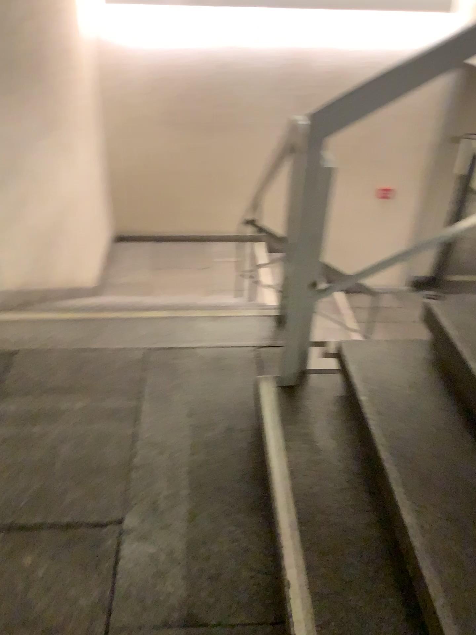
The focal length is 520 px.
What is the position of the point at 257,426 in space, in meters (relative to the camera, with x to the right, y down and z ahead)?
(0.08, 0.42, 1.89)

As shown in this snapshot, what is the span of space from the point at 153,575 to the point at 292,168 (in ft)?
3.96

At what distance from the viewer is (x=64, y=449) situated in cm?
184

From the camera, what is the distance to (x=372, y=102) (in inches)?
53.7

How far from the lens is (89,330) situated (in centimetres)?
243

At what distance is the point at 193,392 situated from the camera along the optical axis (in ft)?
6.90

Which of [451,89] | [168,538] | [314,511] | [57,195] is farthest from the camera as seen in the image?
[57,195]

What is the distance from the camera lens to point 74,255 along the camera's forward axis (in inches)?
156

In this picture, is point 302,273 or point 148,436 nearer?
point 302,273

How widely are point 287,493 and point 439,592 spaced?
0.49 m

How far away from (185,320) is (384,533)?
141 centimetres

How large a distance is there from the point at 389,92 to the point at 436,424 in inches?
37.2

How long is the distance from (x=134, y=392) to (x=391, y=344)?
39.9 inches

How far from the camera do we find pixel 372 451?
1492 mm

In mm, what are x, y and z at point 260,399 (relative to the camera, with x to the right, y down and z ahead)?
(81, 307, 1813)

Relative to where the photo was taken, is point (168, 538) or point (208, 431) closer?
point (168, 538)

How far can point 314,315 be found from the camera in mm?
1831

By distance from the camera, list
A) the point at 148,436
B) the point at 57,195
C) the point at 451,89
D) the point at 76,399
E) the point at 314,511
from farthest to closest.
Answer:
the point at 57,195 → the point at 76,399 → the point at 148,436 → the point at 314,511 → the point at 451,89

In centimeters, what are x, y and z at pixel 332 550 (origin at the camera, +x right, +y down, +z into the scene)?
(25, 63, 136)

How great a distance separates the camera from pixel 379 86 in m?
1.36

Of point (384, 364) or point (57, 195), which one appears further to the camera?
point (57, 195)

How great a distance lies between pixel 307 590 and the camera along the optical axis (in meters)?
1.28

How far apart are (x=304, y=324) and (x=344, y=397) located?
29 centimetres
